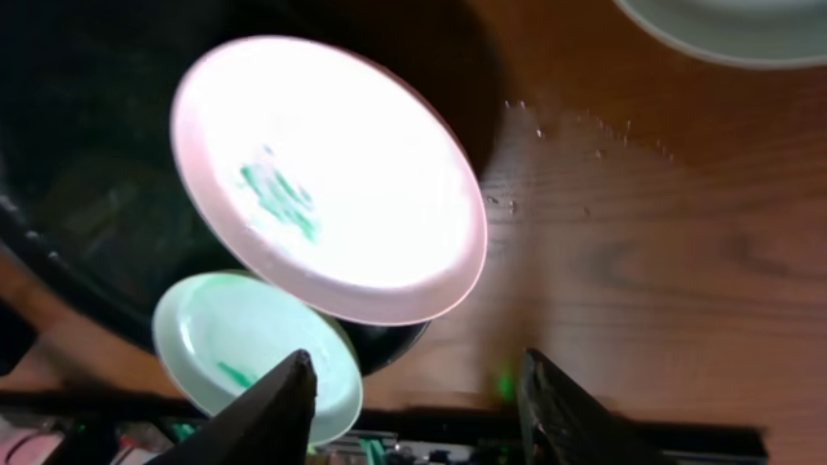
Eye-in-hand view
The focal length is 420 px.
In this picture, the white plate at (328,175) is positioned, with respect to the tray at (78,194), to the right.
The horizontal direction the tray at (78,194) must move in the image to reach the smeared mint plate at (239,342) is right.
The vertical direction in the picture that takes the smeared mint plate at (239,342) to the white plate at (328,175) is up.
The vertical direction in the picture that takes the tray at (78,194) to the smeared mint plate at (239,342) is down.
